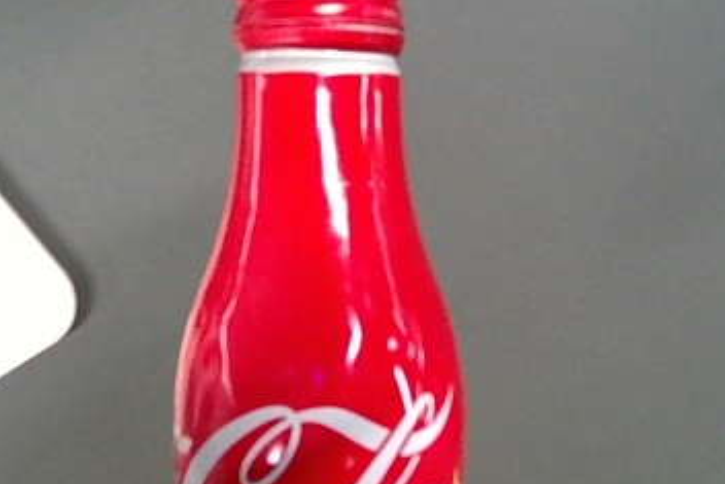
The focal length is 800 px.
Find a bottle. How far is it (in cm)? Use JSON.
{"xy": [320, 394], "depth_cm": 11.5}
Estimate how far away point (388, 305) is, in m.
0.120
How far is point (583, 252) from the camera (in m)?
0.526
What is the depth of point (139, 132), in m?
0.468
